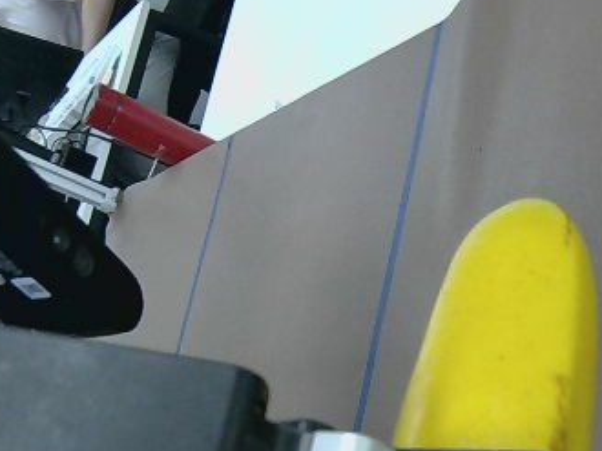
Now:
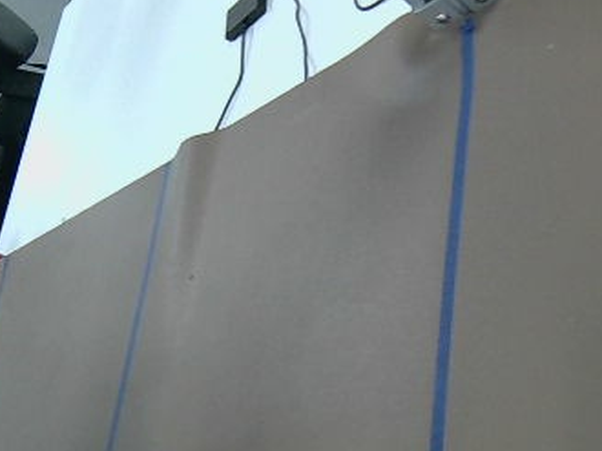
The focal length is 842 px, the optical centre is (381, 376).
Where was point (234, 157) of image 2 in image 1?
[538, 10]
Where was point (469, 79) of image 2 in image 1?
out of view
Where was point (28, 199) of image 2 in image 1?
[234, 83]
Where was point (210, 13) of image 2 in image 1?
out of view
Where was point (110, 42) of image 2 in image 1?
out of view
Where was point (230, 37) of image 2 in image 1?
out of view
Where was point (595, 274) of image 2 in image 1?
out of view
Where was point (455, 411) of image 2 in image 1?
out of view
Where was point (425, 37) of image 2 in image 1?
out of view
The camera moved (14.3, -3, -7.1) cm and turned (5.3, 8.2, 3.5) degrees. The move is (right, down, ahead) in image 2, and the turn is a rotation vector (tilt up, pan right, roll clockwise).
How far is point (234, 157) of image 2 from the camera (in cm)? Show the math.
In image 1: (538, 10)
Lens distortion: small
With the camera's turn undone = (538, 10) rotated by (-5.3, -8.2, -3.5) degrees = (393, 99)
Shift in x = 393 - 234 = 159 px
Pixels from centre = 393 - 381 = 12 px
Depth = (focal length * move right - pixels from centre * move ahead) / shift = (842 * 14.3 - 12 * (-7.1)) / 159 = (12040.6 - (-85.2)) / 159 = 12125.8 / 159 = 76.3 cm
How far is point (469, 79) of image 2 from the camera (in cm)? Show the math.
In image 1: out of view, so can't triangulate
Estimated depth: about 56.4 cm
